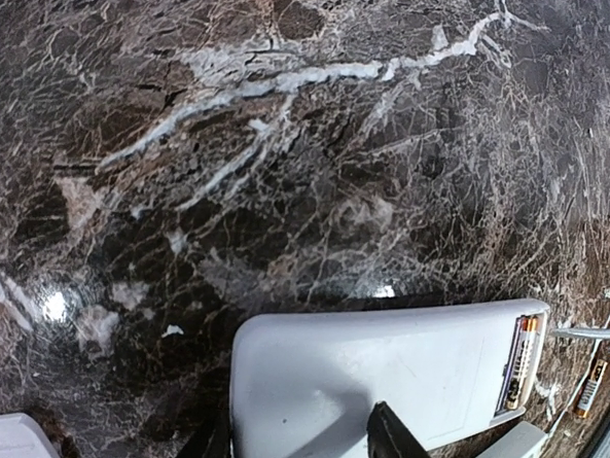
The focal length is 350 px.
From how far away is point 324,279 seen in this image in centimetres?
10.7

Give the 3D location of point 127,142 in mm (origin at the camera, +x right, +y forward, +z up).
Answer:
(-48, 85, 24)

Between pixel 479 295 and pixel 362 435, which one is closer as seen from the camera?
pixel 362 435

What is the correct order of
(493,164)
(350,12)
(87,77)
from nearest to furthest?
(87,77) → (350,12) → (493,164)

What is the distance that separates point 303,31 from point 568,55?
177mm

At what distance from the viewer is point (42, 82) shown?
7.5 cm

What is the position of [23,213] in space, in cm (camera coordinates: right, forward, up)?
(-7.7, 7.6, 0.5)

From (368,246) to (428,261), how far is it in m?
0.026

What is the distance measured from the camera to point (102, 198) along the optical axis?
0.275ft

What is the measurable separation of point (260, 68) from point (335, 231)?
54 millimetres

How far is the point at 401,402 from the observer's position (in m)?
0.098

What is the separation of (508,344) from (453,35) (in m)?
0.125

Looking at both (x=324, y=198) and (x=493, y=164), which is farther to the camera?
(x=493, y=164)

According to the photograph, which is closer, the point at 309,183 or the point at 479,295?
the point at 309,183

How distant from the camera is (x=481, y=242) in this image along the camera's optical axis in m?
0.129

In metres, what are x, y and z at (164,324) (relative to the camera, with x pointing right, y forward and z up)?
(-0.039, 0.091, -0.027)

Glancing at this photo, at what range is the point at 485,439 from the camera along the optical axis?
0.142 meters

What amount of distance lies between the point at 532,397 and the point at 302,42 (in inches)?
8.13

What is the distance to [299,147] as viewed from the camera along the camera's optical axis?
0.102 m

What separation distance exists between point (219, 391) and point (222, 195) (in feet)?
0.192

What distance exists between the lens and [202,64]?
9.1 cm

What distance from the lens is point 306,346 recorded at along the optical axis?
0.287ft

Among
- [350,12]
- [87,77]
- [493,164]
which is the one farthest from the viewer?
[493,164]
